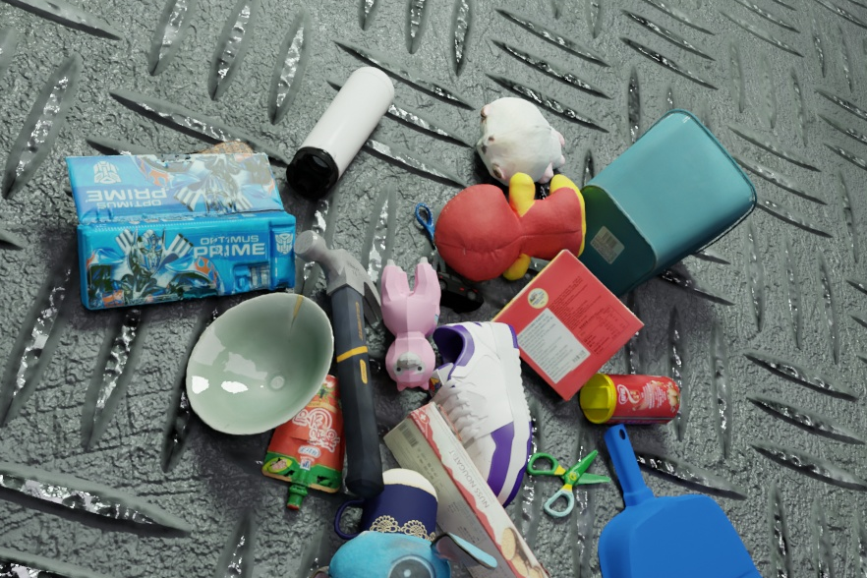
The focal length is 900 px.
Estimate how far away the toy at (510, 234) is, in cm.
120.8
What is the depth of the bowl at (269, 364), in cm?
99.1
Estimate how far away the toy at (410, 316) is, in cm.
108.5
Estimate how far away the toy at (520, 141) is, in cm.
134.4
